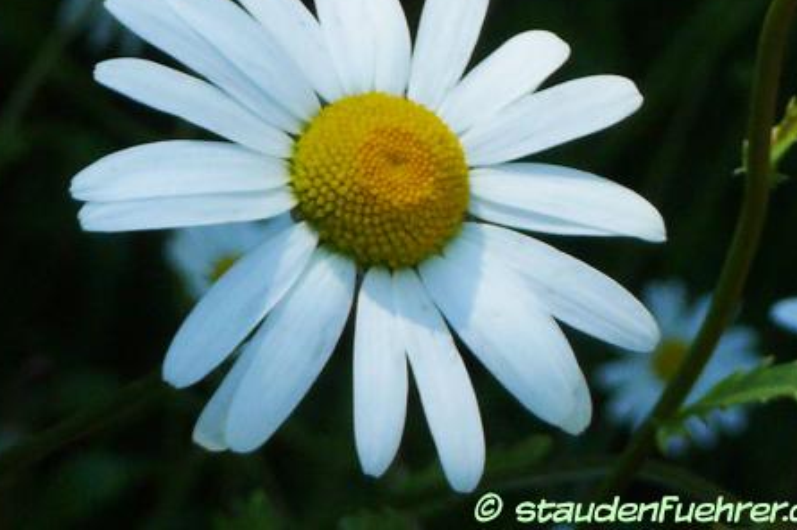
Input: Is it more than 30 cm from the camera to the daisy flower at (373, 199)? Yes or no?
Output: No
Input: Is it more than 50 cm from the camera to the white petal at (441, 384)? Yes or no?
Output: No
Input: Is it more than 10 cm from the camera to the flower disc florets at (380, 179)? Yes or no?
Output: Yes
Input: Is it more than 10 cm from the camera to point (529, 317)? Yes or no?
Output: Yes
Input: Is it more than 9 cm from the camera to point (427, 68)? Yes or no?
Output: Yes
